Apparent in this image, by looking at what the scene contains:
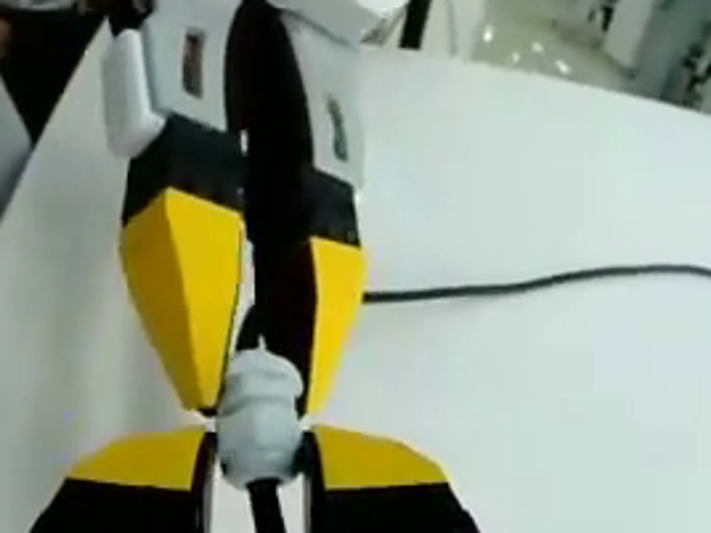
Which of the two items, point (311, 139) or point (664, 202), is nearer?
point (311, 139)

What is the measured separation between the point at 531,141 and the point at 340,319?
436mm

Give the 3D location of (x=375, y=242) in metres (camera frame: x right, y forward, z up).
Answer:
(0.012, 0.350, 0.014)

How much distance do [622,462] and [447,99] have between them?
1.304ft

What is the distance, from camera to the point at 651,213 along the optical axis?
478 millimetres

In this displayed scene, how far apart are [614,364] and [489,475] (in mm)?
125

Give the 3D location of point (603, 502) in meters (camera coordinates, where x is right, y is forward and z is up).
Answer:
(0.126, 0.243, -0.120)

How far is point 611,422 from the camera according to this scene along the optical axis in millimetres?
283

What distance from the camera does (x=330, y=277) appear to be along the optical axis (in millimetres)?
150

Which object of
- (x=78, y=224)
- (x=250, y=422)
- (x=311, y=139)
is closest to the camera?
(x=250, y=422)

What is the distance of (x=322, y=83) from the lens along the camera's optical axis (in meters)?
0.18

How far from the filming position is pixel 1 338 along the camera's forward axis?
22.2 cm

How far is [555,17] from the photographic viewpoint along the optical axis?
4209 mm

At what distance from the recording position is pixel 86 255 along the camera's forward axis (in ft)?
0.90

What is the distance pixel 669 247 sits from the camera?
0.44m

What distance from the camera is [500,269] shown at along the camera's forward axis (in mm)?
360

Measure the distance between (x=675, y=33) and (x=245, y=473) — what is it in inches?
148.91

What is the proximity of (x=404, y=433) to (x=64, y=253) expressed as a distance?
19.6 cm

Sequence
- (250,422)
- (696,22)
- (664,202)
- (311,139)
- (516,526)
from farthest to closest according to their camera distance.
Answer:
(696,22) > (664,202) > (516,526) > (311,139) > (250,422)

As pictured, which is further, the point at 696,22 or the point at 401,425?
the point at 696,22

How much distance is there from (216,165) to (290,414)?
0.201ft

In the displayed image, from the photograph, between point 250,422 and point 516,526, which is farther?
point 516,526

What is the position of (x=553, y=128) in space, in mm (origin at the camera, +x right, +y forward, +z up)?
(216, 564, 136)
